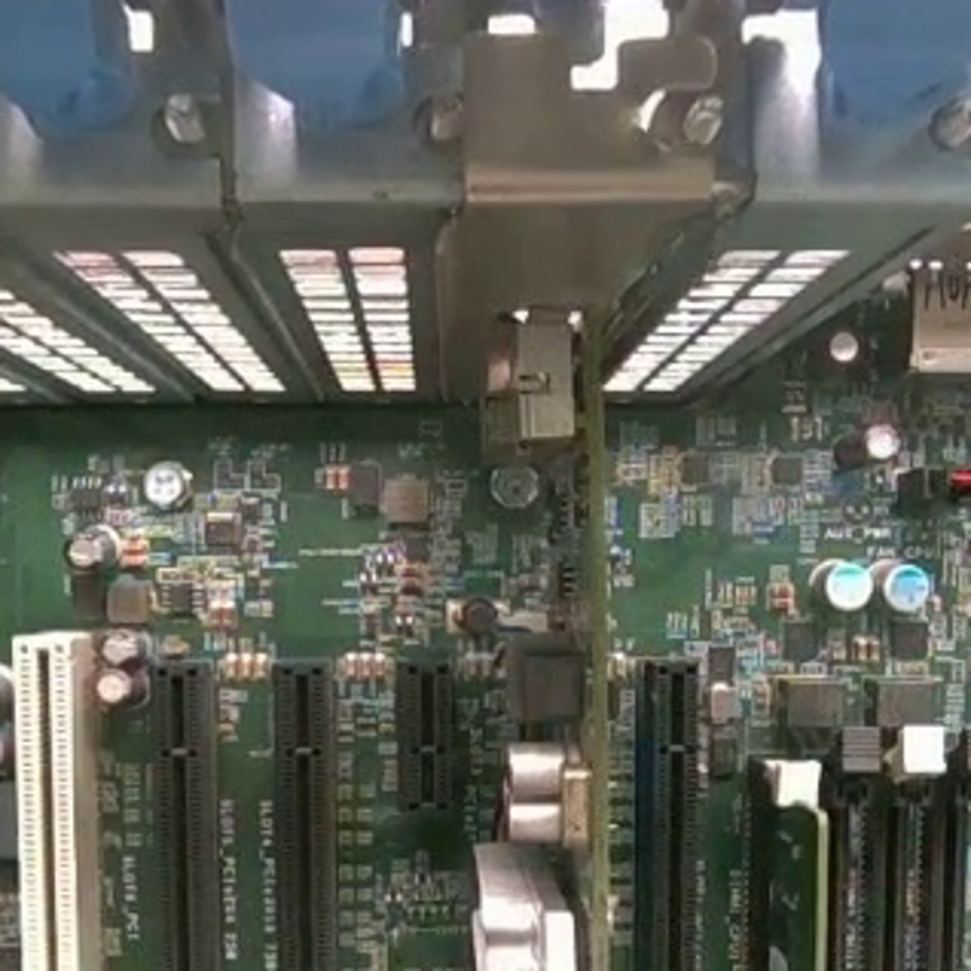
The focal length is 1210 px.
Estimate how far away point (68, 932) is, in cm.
19.5
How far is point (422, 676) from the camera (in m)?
0.201
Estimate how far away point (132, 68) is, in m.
0.089
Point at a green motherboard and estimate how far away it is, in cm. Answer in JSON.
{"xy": [951, 703], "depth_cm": 20.7}
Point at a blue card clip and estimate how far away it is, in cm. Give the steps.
Position in the image: (309, 1)
Edge pixels: (228, 23), (399, 9)
Span in the image = sqrt((399 - 228)^2 + (23 - 9)^2) = 172 px
Real span: about 1.2 cm
Depth = focal length * real span / span in the image = 1210 * 1.2 / 172 = 8.4 cm
